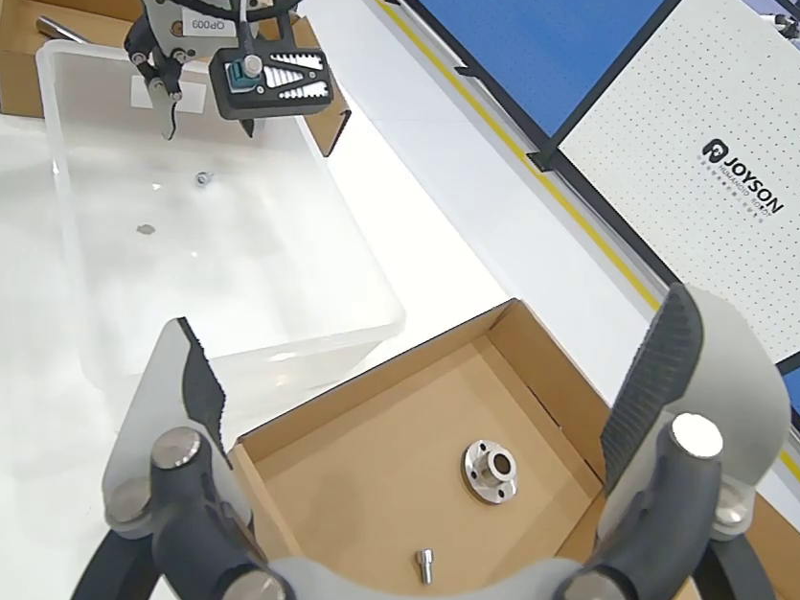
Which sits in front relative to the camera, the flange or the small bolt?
the small bolt
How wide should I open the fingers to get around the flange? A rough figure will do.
45 millimeters
